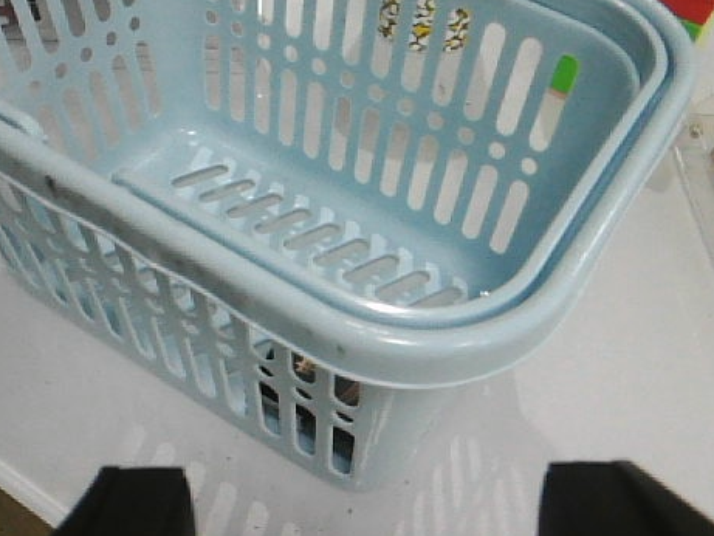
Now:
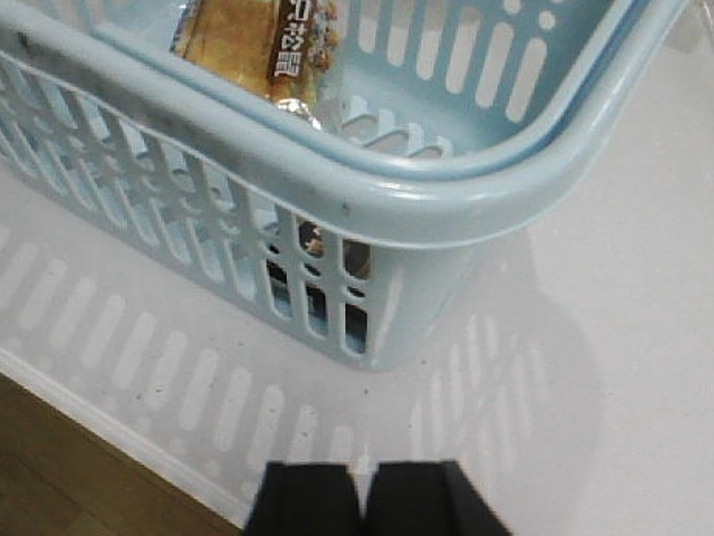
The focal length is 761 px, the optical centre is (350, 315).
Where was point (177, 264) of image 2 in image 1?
[171, 377]
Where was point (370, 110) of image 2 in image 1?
[363, 235]
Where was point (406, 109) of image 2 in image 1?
[397, 234]
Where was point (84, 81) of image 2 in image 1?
[104, 222]
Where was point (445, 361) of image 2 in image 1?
[428, 482]
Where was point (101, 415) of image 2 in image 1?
hidden
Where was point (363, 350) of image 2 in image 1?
[348, 471]
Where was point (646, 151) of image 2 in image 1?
[622, 283]
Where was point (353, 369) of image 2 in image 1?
[338, 488]
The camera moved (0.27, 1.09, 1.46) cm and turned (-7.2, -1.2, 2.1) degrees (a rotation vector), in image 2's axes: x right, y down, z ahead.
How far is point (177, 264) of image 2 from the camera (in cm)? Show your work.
In image 1: (171, 377)
Lens distortion: small
With the camera's turn undone = (171, 377) rotated by (7.2, 1.2, -2.1) degrees = (189, 287)
Disparity in y = 287 − 264 = 23 px
Pixels from centre = 287 − 315 = -28 px
Depth = (focal length × move down − pixels from centre × move ahead) ÷ disparity = (761 × 1.09 − (-28) × 1.46) ÷ 23 = (829.49 − (-40.88)) ÷ 23 = 870.37 ÷ 23 = 37.8 cm
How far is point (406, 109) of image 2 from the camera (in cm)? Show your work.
In image 1: (397, 234)
Lens distortion: small
With the camera's turn undone = (397, 234) rotated by (7.2, 1.2, -2.1) degrees = (409, 133)
Disparity in y = 133 − 109 = 24 px
Pixels from centre = 133 − 315 = -182 px
Depth = (focal length × move down − pixels from centre × move ahead) ÷ disparity = (761 × 1.09 − (-182) × 1.46) ÷ 24 = (829.49 − (-265.72)) ÷ 24 = 1095.21 ÷ 24 = 45.6 cm
